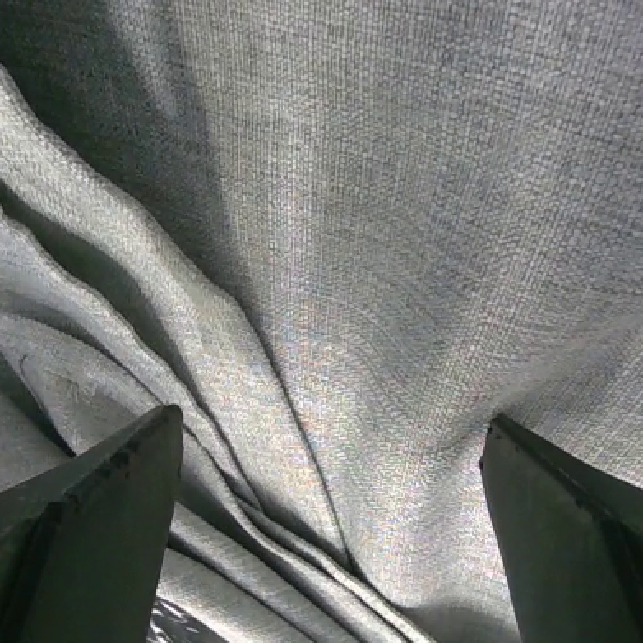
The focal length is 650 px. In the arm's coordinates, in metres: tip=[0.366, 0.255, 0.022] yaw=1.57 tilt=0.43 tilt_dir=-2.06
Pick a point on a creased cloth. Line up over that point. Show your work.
Creased cloth: pixel (328, 566)
Spot straight below the gripper: (346, 390)
Error right in the picture ≈ -0.004 m
Error up in the picture ≈ -0.072 m
Picture right, in the arm's axes = (cos(yaw), sin(yaw)) = (cos(1.57), sin(1.57)) = (0.001, 1.000)
Picture up, in the arm's axes = (-sin(yaw), cos(yaw)) = (-1.000, 0.001)
Move = error right × picture right + error up × picture up = -0.004 × (0.001, 1.000) + (-0.072) × (-1.000, 0.001) = (0.072, -0.004) m
New position = tip + move = (0.366, 0.255) + (0.072, -0.004) = (0.438, 0.251) m
Length of the move = √(0.072² + (-0.004)²) = 0.072 m
Lined up already (within 0.02 m)? 0.072 ≥ 0.02, so no
